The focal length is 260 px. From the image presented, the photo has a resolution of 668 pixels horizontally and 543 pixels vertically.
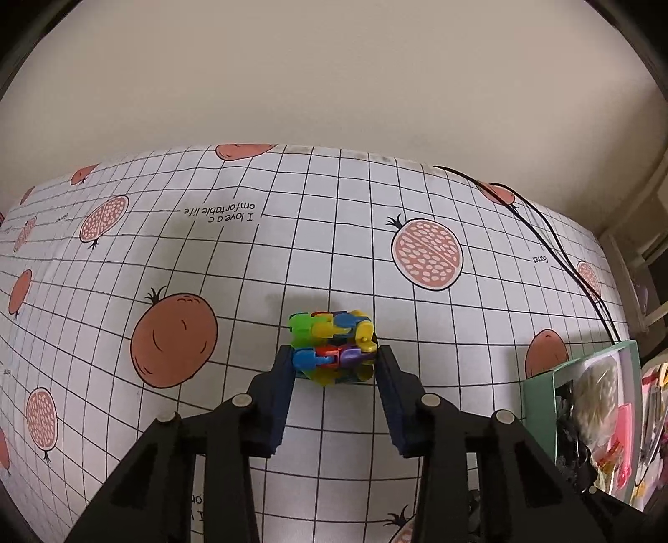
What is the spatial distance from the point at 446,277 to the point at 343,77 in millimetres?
231

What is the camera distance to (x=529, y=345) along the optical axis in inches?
6.31

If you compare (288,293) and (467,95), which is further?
(467,95)

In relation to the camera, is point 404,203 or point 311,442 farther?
point 404,203

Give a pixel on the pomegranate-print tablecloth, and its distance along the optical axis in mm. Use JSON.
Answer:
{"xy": [234, 267], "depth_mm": 169}

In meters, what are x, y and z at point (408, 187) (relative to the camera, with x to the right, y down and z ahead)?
(0.073, -0.096, 0.226)

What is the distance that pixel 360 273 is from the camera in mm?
176

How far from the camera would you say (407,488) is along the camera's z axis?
11.2 cm

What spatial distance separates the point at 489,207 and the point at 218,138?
13.34 inches

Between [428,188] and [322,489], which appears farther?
[428,188]

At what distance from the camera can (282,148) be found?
0.237 metres

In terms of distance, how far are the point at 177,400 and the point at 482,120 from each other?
39.5 cm

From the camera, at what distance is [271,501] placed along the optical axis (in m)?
0.103

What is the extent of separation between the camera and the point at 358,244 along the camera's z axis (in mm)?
188

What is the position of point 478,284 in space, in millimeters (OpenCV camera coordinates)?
(117, -3, 182)

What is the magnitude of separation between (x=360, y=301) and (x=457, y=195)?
165 millimetres

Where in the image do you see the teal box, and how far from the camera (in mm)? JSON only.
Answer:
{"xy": [539, 401], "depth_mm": 122}

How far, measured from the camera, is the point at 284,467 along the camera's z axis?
0.115 metres

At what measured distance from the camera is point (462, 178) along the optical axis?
0.245 metres
